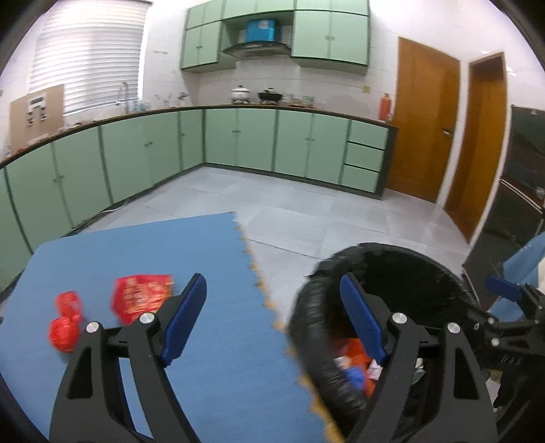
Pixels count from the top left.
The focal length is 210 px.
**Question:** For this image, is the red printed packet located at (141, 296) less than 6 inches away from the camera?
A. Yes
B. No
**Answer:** B

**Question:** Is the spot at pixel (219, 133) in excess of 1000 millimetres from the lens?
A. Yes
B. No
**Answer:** A

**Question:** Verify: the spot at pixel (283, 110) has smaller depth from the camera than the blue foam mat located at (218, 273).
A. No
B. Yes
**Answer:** A

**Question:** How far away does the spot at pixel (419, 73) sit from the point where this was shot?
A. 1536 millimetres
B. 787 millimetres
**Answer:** A

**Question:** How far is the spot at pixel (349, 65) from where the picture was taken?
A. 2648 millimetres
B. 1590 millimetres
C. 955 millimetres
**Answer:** B

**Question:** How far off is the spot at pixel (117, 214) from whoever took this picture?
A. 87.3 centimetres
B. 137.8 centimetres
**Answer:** B

